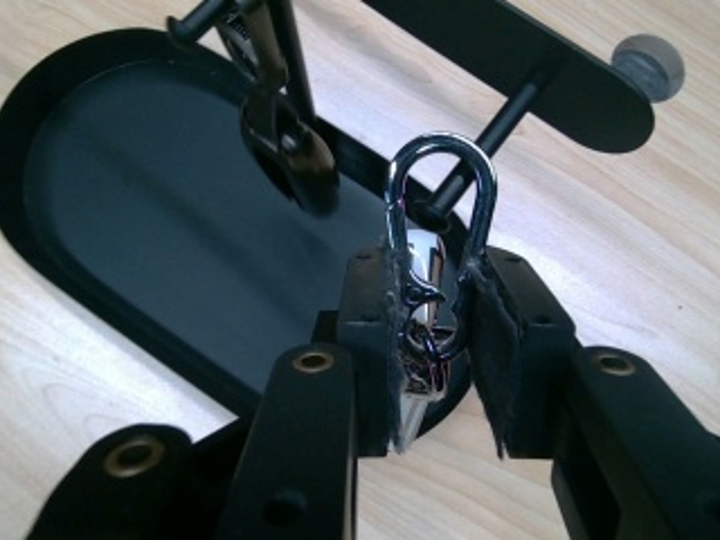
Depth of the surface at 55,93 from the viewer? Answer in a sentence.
The scene depth at the surface at 55,93 is 11.9 inches.

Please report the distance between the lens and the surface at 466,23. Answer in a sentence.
Measured from the camera, the surface at 466,23 is 4.0 inches away.

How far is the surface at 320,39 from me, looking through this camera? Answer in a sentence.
The surface at 320,39 sits 12.5 inches from the camera.

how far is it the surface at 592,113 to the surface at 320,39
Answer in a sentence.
Measured point to point, the surface at 592,113 and the surface at 320,39 are 10.2 inches apart.

